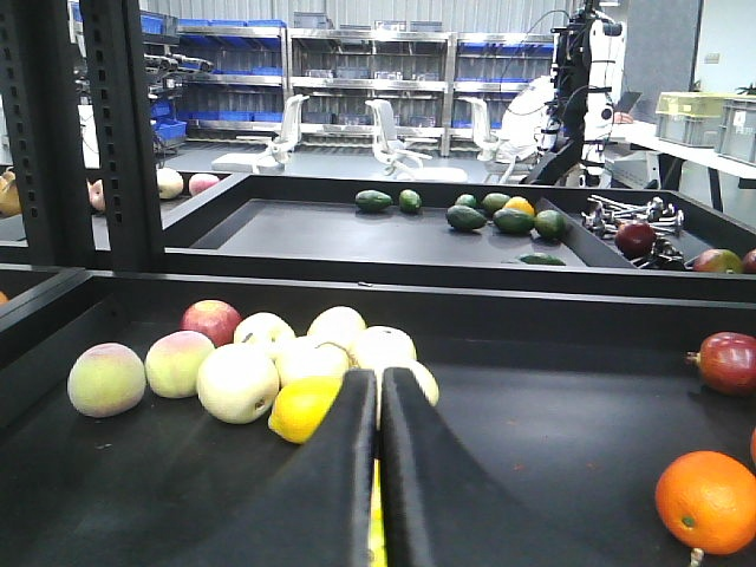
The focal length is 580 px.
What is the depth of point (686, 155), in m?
2.483
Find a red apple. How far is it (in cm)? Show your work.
Position in the image: (633, 239)
Edges: (621, 224), (648, 252)
Size in the image = √((648 - 621)² + (252 - 224)²) = 39 px
Physical size ≈ 7.8 cm
Depth = focal length · physical size / size in the image = 580 · 7.8 / 39 = 116.0 cm
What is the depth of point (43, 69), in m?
0.841
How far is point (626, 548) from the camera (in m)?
0.477
